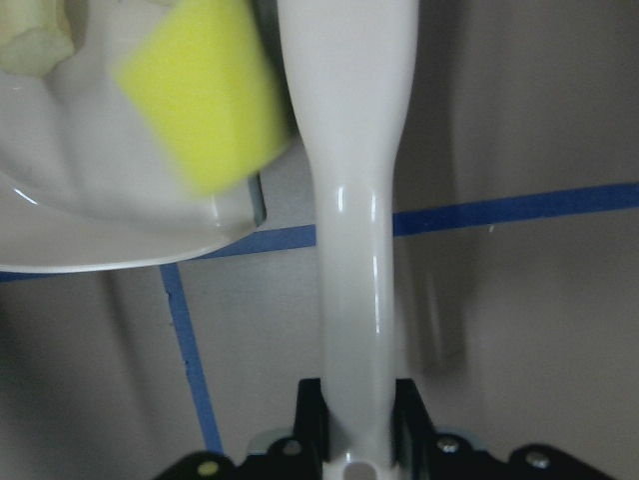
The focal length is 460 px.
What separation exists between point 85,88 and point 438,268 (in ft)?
0.55

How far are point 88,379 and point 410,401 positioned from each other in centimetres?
19.0

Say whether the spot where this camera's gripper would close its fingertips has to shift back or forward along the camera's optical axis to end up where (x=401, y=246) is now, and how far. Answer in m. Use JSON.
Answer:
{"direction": "forward", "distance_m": 0.035}

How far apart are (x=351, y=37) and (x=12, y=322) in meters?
0.24

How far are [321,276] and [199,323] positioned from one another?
0.372 ft

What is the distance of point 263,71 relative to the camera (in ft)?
0.53

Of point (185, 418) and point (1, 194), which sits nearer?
point (1, 194)

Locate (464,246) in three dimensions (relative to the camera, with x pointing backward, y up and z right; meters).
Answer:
(-0.190, -0.002, 0.059)

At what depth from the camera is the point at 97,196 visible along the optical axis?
208 mm

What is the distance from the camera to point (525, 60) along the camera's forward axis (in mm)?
168

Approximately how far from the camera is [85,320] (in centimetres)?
24.0

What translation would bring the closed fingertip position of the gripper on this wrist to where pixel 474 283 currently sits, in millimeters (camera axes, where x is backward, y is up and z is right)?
(-33, 40, 52)

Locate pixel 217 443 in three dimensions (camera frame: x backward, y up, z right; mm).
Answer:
(-244, -106, -55)

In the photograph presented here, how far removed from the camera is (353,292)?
0.429ft

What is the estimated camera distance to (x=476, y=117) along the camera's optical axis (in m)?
0.18

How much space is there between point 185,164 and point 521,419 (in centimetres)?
18.0

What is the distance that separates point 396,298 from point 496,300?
0.04 metres

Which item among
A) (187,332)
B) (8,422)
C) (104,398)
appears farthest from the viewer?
(8,422)

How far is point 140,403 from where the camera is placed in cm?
24.7

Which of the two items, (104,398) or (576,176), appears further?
(104,398)

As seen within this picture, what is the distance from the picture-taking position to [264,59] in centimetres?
16.1

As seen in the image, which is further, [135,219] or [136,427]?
[136,427]

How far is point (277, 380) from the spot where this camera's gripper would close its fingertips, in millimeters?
74

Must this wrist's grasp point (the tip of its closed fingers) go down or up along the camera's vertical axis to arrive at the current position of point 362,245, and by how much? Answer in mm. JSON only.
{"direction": "up", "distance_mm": 57}

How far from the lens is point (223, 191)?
18.8 cm

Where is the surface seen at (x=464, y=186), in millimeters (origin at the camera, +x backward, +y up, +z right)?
(-184, 22, 57)

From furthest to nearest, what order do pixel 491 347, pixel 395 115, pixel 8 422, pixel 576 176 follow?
pixel 8 422 > pixel 491 347 > pixel 576 176 > pixel 395 115
